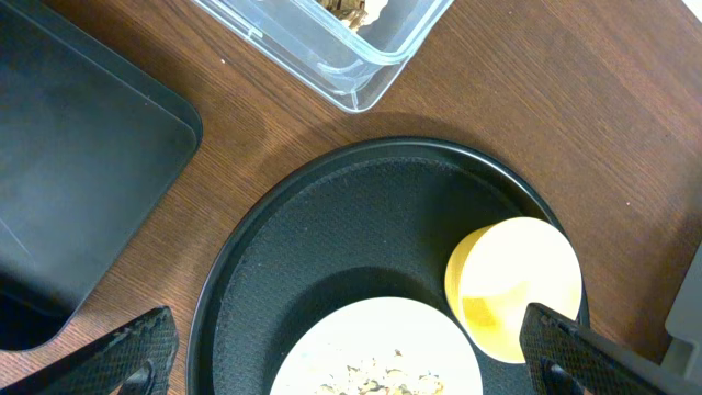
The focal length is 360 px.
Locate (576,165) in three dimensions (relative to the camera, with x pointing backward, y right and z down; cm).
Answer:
(-37.7, 23.9, -3.6)

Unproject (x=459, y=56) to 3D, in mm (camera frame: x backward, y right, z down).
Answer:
(-345, 104, -138)

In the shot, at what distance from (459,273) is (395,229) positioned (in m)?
0.065

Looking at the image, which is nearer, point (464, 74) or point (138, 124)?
point (138, 124)

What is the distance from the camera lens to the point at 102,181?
10.19 inches

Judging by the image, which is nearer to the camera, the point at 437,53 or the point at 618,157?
the point at 437,53

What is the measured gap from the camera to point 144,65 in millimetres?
271

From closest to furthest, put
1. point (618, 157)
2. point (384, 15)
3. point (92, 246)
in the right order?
point (92, 246) < point (384, 15) < point (618, 157)

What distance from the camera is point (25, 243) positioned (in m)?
0.246

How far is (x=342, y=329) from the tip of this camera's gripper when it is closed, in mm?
213

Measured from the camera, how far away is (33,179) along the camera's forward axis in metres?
0.248

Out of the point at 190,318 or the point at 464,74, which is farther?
the point at 464,74

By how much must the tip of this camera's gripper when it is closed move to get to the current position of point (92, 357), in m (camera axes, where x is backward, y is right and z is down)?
(0.029, -0.048, -0.004)

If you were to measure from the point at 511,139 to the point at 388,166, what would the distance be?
0.137m

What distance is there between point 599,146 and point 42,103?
0.510m

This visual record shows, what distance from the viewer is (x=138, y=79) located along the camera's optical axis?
266 millimetres

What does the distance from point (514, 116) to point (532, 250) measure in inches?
5.34

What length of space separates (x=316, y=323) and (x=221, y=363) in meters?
0.080

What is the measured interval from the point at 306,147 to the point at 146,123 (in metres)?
0.123

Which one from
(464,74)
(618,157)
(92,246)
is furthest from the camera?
(618,157)

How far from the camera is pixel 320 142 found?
0.306 meters

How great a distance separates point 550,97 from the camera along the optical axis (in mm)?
371

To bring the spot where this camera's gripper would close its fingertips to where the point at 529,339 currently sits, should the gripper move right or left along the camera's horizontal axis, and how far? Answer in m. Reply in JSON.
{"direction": "right", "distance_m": 0.047}

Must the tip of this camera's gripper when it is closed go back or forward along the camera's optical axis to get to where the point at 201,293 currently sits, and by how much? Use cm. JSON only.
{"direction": "forward", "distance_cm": 16.5}

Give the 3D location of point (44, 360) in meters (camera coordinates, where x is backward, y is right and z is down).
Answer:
(-0.249, -0.218, 0.114)

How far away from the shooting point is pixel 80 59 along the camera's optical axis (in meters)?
0.257

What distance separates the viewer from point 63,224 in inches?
9.91
